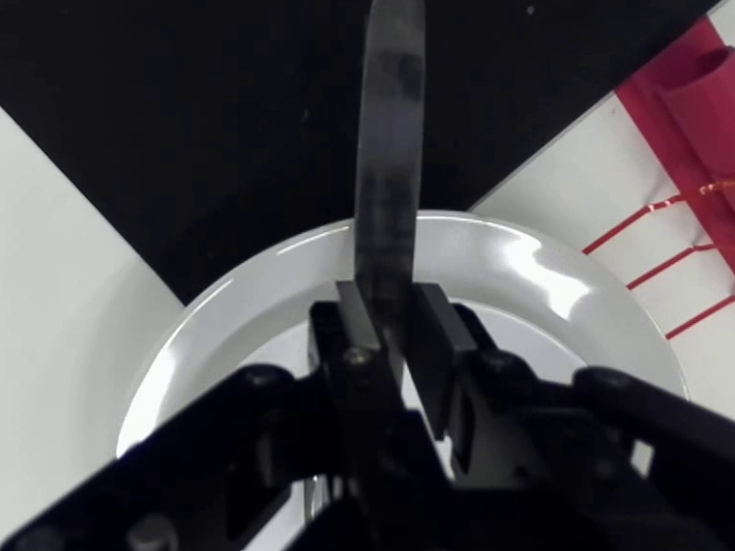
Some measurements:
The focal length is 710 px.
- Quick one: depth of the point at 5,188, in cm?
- I'd estimate 24.9 cm.
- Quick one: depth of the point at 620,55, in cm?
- I'd estimate 27.7 cm.
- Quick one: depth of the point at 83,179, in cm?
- I'd estimate 25.2 cm.
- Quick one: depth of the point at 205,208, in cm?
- I'd estimate 26.3 cm.
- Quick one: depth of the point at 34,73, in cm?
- I'd estimate 24.0 cm.
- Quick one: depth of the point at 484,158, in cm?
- I'd estimate 27.7 cm.
